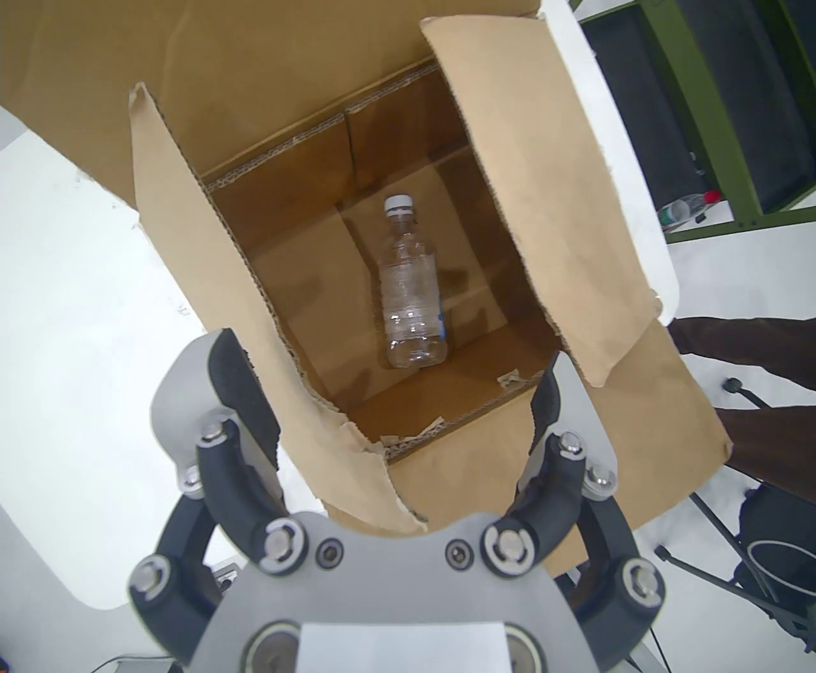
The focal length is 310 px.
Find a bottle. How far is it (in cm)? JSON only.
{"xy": [409, 286], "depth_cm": 32.2}
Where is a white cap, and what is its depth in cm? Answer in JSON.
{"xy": [400, 202], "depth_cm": 30.8}
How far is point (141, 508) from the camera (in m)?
0.381
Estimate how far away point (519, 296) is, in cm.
37.7
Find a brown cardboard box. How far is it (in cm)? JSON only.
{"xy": [298, 160], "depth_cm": 23.3}
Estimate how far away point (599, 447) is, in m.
0.087
